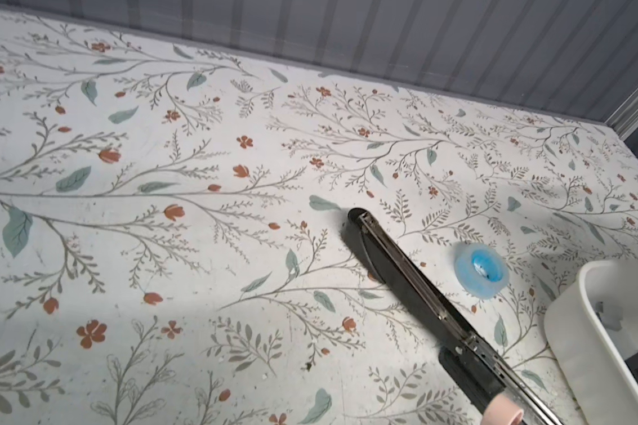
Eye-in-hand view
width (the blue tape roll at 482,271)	5.3 centimeters
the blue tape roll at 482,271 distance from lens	39.2 centimeters
